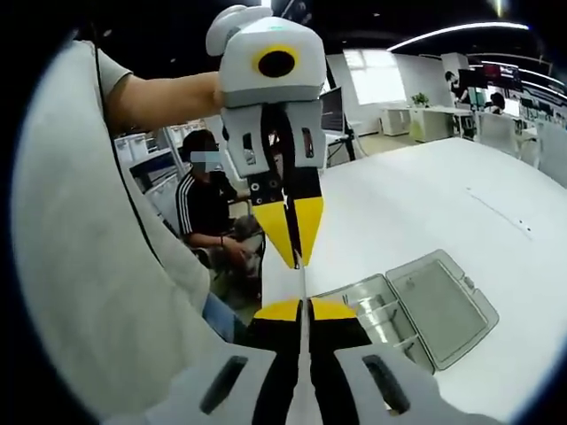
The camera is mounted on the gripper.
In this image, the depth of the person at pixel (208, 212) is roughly 1079 mm.
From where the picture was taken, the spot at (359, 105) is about 3836 mm away.
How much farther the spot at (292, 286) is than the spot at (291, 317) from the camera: 236 mm.
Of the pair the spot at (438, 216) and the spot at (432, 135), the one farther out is the spot at (432, 135).
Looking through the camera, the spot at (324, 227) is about 443 mm away.
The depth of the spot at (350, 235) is 390 mm.
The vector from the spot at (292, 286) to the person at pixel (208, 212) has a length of 948 mm.
